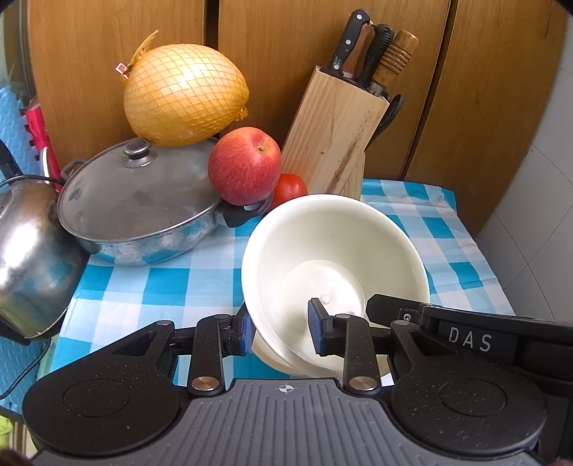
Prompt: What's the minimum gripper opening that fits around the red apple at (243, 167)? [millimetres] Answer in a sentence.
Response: The real width of the red apple at (243, 167) is roughly 79 mm.

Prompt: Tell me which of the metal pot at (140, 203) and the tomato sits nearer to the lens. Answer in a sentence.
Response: Between the metal pot at (140, 203) and the tomato, the one closer to the camera is the metal pot.

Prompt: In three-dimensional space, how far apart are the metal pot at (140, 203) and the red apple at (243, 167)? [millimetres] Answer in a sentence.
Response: The vector from the metal pot at (140, 203) to the red apple at (243, 167) has a length of 125 mm.

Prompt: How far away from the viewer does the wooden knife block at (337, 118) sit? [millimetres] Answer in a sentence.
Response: The distance between the lens and the wooden knife block at (337, 118) is 345 mm.

